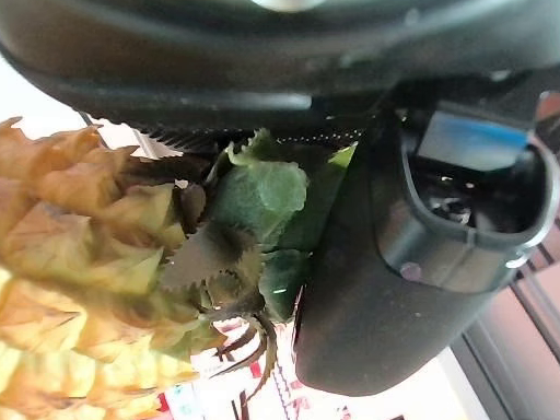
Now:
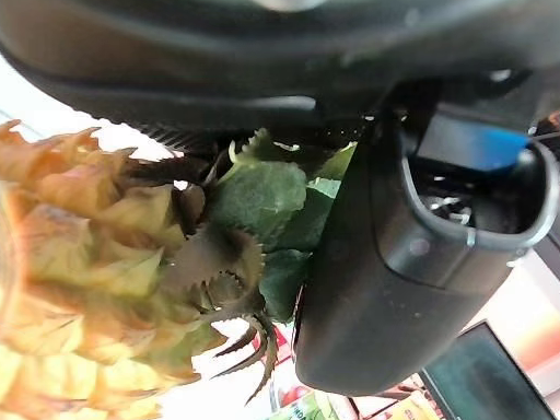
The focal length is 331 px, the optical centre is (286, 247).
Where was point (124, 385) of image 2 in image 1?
moved
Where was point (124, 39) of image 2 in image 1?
on the gripper
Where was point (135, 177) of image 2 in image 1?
on the gripper
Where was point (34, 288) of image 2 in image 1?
moved
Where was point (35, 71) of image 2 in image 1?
on the gripper
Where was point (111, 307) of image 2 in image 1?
moved
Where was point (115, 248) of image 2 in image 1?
moved
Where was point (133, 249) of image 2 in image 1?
moved
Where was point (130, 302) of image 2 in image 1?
moved
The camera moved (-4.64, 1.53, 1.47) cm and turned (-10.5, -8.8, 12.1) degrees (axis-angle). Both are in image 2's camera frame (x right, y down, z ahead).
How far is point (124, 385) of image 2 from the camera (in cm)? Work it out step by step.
In image 1: it moved, so can't triangulate
Estimated depth ≈ 9.1 cm
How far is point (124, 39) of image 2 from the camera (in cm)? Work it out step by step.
In image 1: it moves with the camera, so can't triangulate
Estimated depth ≈ 4.4 cm
